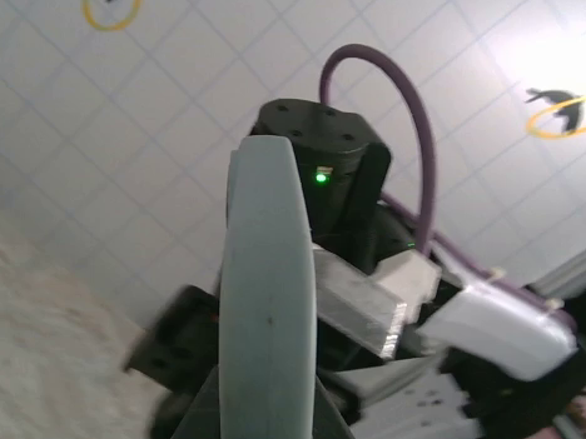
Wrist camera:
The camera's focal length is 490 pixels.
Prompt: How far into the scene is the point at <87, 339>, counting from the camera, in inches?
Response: It's roughly 23.8 inches from the lens.

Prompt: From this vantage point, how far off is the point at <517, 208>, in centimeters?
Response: It's 77.3 centimeters away.

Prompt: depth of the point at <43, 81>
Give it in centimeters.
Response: Depth: 62.6 centimeters.

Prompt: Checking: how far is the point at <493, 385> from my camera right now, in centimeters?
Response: Its depth is about 46.3 centimeters.

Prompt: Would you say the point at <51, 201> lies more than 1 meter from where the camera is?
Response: no

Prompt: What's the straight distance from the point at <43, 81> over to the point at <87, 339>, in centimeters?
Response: 34.4 centimeters

